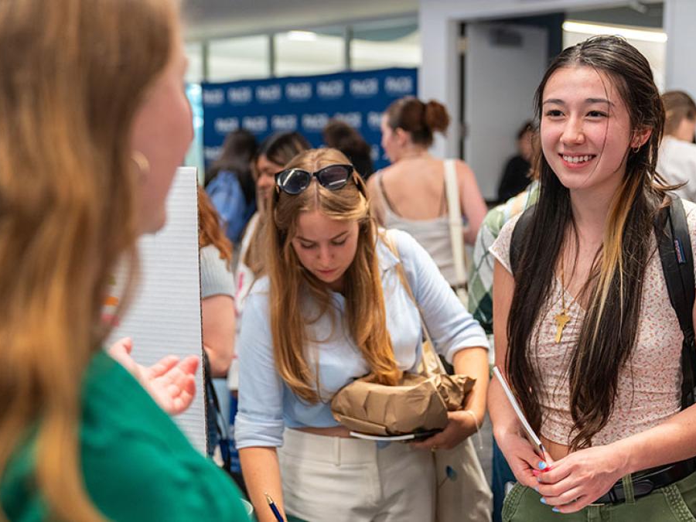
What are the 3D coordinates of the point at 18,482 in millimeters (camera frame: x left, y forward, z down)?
(240, 650, 162)

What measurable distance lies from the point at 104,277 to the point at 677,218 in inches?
48.2

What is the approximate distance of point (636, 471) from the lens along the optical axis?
161 centimetres

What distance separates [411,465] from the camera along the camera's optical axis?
2161 mm

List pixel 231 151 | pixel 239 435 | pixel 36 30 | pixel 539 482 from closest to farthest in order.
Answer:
pixel 36 30, pixel 539 482, pixel 239 435, pixel 231 151

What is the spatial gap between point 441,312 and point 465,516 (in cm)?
52

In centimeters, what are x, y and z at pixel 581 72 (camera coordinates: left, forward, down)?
(-44, 168, -35)

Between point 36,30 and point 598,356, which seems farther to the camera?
point 598,356

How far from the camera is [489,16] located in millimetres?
7886

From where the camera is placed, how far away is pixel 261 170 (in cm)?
421

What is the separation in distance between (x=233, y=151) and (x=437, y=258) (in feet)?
6.45

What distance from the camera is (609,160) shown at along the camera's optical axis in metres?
1.68

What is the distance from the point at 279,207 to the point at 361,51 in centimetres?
813

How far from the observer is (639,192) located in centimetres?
171

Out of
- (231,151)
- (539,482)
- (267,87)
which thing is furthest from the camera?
(267,87)

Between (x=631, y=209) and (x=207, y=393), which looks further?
(x=207, y=393)

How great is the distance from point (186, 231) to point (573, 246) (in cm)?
76

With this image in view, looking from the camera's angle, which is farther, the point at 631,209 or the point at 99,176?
the point at 631,209

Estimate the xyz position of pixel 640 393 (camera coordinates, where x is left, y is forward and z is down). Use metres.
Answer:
(-0.54, 1.66, 0.24)

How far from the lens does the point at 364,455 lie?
2.10m

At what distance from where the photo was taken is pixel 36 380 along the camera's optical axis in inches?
25.3

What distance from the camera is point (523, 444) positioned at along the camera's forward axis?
176 centimetres

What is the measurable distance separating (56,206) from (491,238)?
207 cm
